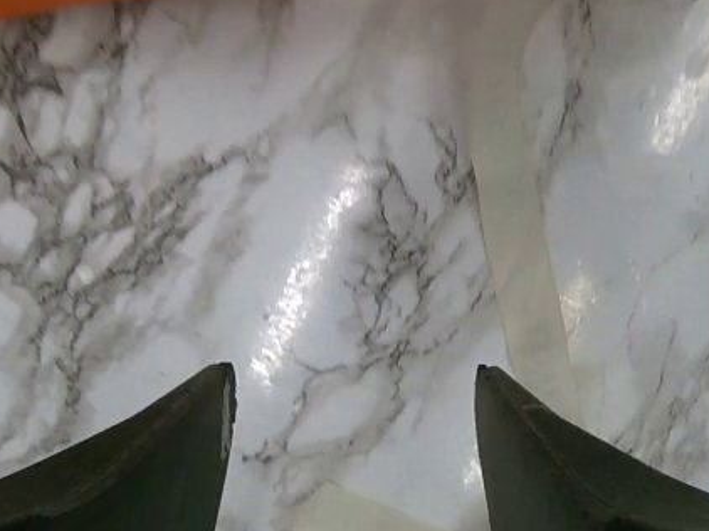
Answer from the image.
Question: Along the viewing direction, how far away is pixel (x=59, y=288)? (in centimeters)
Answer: I'd estimate 30 centimeters.

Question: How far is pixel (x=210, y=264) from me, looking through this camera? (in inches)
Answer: Somewhere near 11 inches.

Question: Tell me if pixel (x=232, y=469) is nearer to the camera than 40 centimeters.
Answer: Yes.

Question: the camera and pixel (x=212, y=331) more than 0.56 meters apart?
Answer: No.

